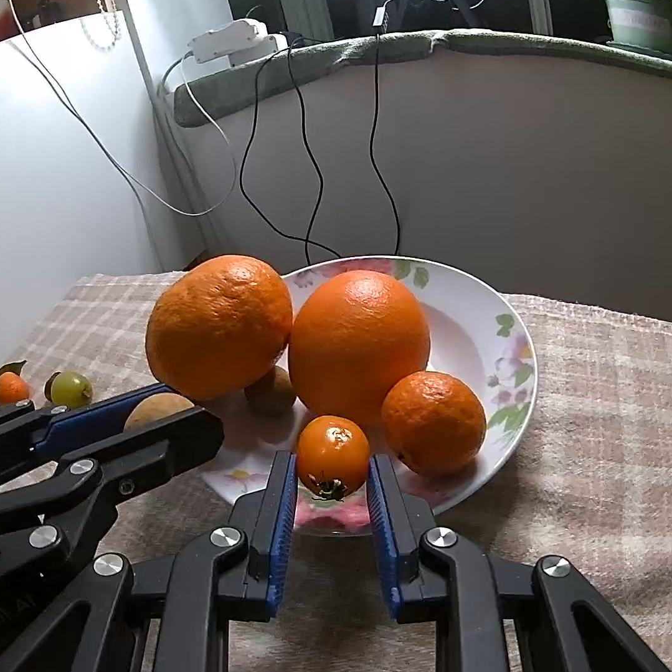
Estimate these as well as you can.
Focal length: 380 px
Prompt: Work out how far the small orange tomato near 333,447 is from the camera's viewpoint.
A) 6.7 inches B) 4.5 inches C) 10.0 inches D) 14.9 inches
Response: B) 4.5 inches

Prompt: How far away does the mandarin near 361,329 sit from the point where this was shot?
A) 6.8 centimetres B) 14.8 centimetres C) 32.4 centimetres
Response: B) 14.8 centimetres

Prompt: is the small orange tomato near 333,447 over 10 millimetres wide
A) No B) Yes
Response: B) Yes

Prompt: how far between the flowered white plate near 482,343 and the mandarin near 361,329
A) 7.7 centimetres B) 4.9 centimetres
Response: A) 7.7 centimetres

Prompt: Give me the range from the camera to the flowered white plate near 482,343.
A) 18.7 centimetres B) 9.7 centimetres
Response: A) 18.7 centimetres

